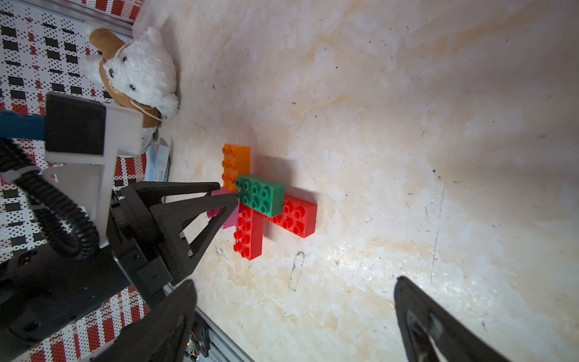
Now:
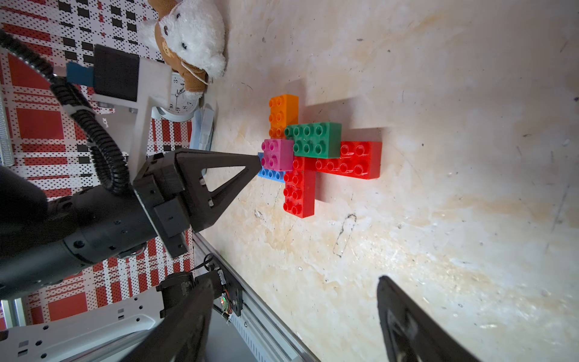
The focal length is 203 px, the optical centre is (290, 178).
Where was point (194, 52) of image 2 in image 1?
[143, 93]
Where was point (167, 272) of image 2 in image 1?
[124, 322]
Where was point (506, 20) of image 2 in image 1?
[389, 108]
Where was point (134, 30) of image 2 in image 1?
[75, 62]
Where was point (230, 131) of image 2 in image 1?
[187, 168]
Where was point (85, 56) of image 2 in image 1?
[13, 92]
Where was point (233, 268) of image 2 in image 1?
[198, 306]
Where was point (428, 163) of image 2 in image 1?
[351, 210]
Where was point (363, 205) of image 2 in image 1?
[308, 244]
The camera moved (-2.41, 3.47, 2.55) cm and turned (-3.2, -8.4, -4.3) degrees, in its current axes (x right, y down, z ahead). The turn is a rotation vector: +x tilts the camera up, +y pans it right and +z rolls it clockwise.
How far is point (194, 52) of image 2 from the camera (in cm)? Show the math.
Same point in image 1: (143, 93)
Lens distortion: small, but non-square pixels can throw off triangulation
Estimated depth ≈ 39.9 cm
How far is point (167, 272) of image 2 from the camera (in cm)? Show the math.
Same point in image 1: (124, 322)
Lens distortion: small, but non-square pixels can throw off triangulation
Estimated depth ≈ 73.3 cm
